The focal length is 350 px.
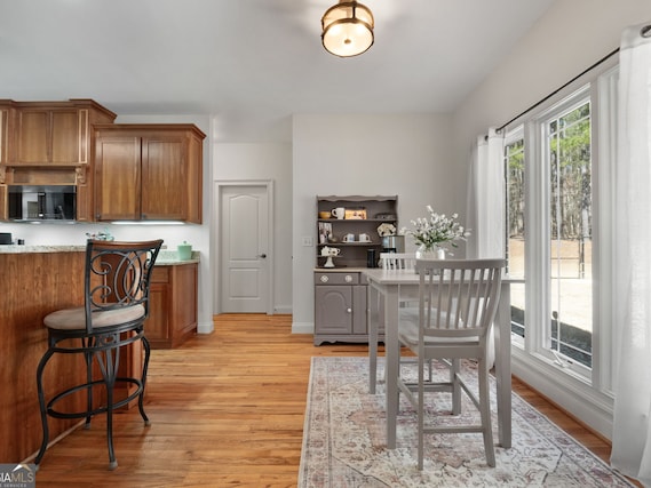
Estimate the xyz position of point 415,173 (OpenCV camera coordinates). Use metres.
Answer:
(1.14, -0.89, 4.44)

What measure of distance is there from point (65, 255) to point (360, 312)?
8.95 feet

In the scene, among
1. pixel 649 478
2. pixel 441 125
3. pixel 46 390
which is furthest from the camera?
pixel 441 125

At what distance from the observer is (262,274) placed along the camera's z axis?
5704 mm

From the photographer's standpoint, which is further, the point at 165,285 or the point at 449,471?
the point at 165,285

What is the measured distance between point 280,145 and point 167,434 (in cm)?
452

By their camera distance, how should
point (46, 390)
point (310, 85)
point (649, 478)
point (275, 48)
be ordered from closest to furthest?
point (649, 478) → point (46, 390) → point (275, 48) → point (310, 85)

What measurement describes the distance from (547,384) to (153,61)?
13.4ft

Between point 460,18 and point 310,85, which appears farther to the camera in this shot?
point 310,85

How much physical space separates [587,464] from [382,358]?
1891 mm

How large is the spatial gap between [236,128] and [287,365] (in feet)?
10.9

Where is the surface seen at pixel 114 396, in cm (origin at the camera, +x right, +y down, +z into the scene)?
(-137, 99, 233)

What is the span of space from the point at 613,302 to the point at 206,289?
399cm

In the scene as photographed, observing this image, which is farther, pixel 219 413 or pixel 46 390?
pixel 219 413

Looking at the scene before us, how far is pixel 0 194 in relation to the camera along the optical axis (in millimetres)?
3986

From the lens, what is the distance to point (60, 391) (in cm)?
199

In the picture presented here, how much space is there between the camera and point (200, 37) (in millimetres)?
2770

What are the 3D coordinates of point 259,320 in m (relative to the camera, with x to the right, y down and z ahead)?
(-0.97, 1.12, 5.18)

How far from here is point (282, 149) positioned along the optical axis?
5674mm

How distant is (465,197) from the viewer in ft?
13.3

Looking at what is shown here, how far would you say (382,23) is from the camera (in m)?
2.57

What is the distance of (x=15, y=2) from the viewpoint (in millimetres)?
2379

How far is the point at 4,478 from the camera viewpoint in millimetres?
1560
